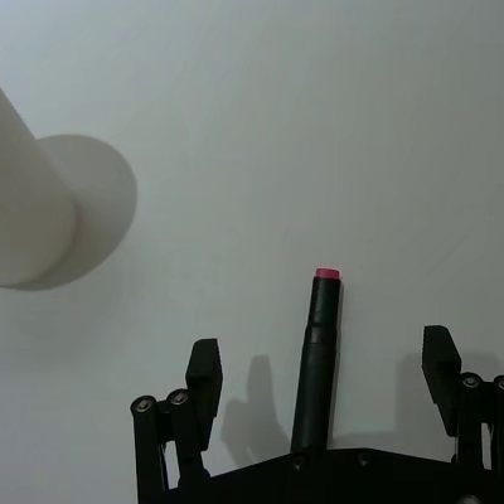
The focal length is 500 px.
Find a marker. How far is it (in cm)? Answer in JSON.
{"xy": [319, 352], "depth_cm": 23.7}
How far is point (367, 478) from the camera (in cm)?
10.3
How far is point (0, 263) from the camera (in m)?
0.228
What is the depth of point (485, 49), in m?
0.343
